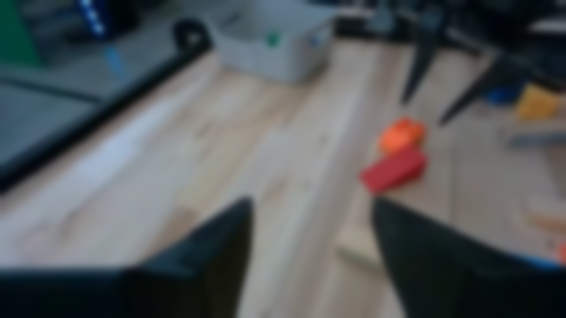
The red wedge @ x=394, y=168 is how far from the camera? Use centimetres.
Approximately 29.2 cm.
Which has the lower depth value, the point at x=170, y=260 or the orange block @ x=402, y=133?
The point at x=170, y=260.
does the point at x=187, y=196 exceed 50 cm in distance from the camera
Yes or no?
No.
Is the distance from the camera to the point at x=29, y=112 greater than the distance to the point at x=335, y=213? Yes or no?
Yes.
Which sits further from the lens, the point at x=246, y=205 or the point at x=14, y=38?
The point at x=14, y=38.
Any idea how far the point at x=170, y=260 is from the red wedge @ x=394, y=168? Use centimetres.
Approximately 26.8 cm.
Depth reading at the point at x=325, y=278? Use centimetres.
Approximately 22.9 cm.
